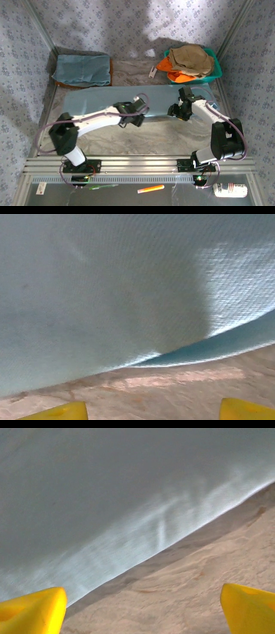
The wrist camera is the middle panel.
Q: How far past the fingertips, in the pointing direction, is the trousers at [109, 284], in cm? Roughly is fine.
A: 6 centimetres
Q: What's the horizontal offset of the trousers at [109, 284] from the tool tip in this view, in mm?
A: left by 25 millimetres
